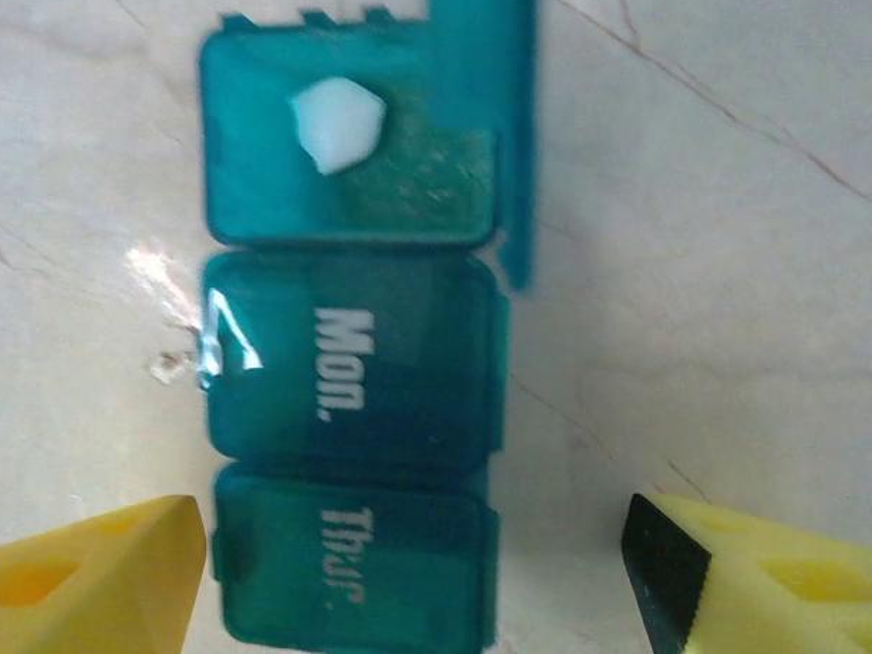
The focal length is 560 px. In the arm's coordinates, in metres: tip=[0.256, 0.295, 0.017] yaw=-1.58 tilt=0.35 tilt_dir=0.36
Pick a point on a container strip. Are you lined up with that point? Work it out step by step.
Container strip: pixel (350, 382)
Going straight down, the gripper lands at: (416, 524)
Error right in the image ≈ -0.009 m
Error up in the image ≈ 0.025 m
Image right, in the arm's axes = (cos(yaw), sin(yaw)) = (cos(-1.58), sin(-1.58)) = (-0.009, -1.000)
Image up, in the arm's axes = (-sin(yaw), cos(yaw)) = (1.000, -0.009)
Move = error right × image right + error up × image up = -0.009 × (-0.009, -1.000) + 0.025 × (1.000, -0.009) = (0.025, 0.009) m
Goal = tip + move = (0.256, 0.295) + (0.025, 0.009) = (0.281, 0.304) m
Length of the move = √(0.025² + 0.009²) = 0.027 m
Lined up (within 0.02 m)? 0.027 ≥ 0.02, so no
